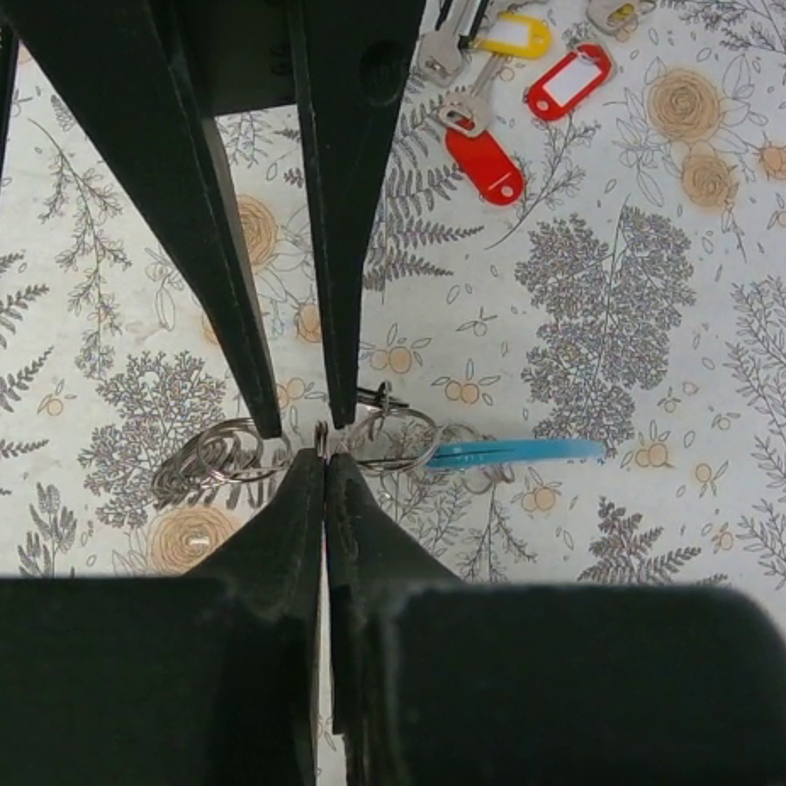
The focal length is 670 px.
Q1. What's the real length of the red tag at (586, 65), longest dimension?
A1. 0.049 m

